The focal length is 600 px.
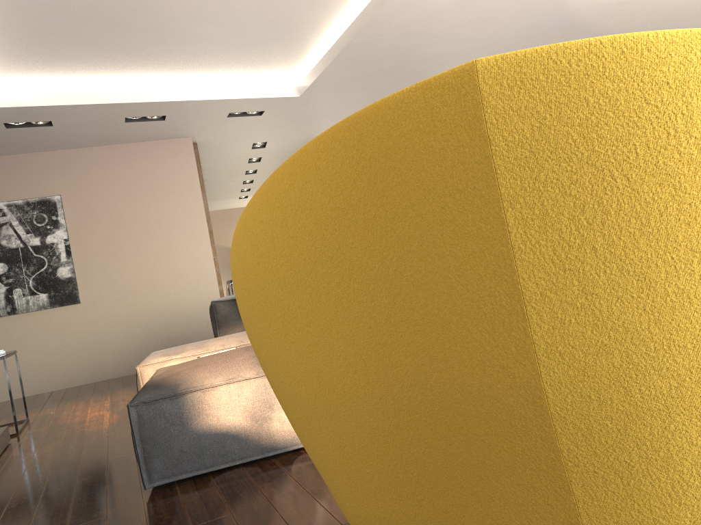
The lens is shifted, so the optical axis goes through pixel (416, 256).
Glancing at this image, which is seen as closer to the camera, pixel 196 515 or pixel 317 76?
pixel 196 515

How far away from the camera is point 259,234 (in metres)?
1.01

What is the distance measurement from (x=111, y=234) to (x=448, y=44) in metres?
4.13

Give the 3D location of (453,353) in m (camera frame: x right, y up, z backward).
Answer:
(0.05, -0.13, -0.84)

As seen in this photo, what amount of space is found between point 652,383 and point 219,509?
186 centimetres

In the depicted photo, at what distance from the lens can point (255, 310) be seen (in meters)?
1.11

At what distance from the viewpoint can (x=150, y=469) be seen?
2.42 m

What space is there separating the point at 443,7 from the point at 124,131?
3.67 m

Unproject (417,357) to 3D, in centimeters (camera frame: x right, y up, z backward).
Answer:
(0, -15, -87)

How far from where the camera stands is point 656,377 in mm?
757

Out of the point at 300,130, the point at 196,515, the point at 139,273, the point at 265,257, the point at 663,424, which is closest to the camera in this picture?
the point at 663,424

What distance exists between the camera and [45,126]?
5531 mm

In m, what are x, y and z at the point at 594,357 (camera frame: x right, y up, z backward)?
(0.23, -0.13, -0.77)

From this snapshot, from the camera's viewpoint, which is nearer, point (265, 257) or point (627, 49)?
point (627, 49)

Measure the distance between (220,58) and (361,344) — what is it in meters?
4.84

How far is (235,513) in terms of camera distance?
208cm

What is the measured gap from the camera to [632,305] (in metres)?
0.74

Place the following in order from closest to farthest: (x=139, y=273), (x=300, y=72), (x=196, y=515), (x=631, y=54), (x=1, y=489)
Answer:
(x=631, y=54) < (x=196, y=515) < (x=1, y=489) < (x=300, y=72) < (x=139, y=273)

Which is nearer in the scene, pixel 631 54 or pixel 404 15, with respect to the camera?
pixel 631 54

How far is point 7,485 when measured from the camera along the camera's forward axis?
294 cm

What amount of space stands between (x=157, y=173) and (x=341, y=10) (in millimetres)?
3271

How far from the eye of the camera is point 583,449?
2.67 ft

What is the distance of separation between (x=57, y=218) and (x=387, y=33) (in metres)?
4.15
